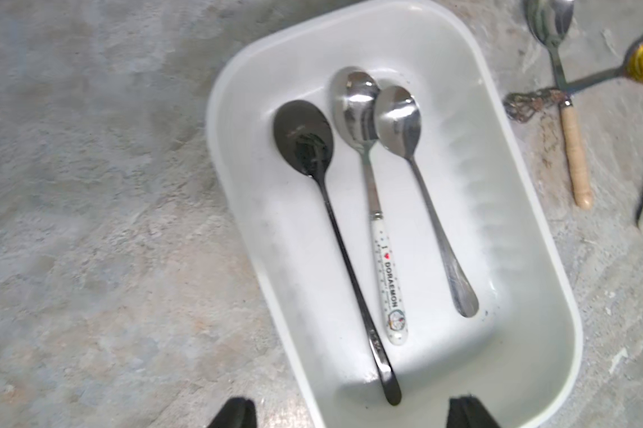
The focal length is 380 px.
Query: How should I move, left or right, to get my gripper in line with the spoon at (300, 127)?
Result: The spoon at (300, 127)? left.
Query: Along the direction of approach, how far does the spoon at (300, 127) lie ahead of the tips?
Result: Looks like 18.9 cm.
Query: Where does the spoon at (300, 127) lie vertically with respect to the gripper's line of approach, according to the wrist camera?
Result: I'd say 1.4 cm up.
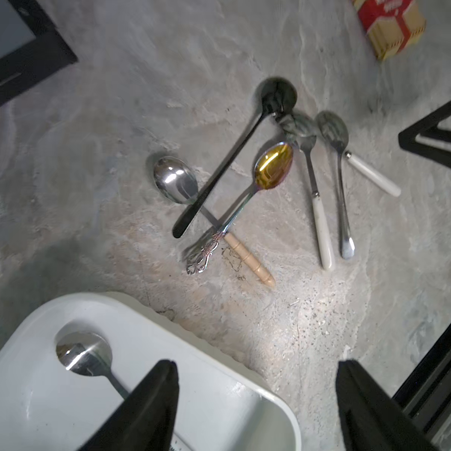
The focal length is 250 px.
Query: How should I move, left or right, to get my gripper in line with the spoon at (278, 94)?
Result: The spoon at (278, 94)? right.
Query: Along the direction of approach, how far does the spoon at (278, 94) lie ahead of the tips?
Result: Looks like 26.9 cm.
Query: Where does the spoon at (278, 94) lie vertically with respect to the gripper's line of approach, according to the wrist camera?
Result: I'd say 8.6 cm up.
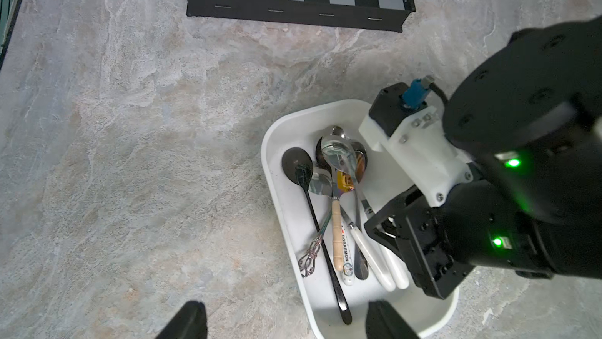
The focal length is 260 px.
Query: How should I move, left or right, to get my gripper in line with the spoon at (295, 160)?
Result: The spoon at (295, 160)? right.
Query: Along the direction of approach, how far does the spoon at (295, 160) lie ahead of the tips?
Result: Looks like 24.6 cm.
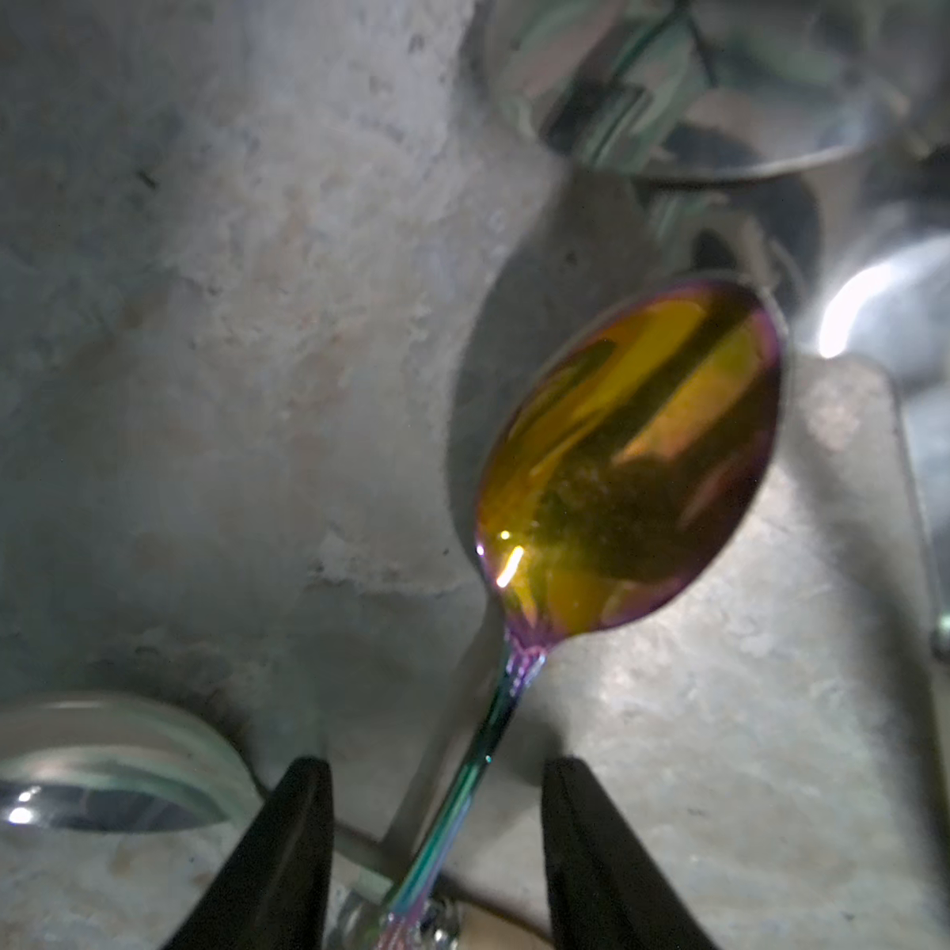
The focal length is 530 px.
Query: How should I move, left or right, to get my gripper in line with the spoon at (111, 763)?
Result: The spoon at (111, 763)? left.
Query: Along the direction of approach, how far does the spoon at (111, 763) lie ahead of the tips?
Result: Looks like 0.6 cm.
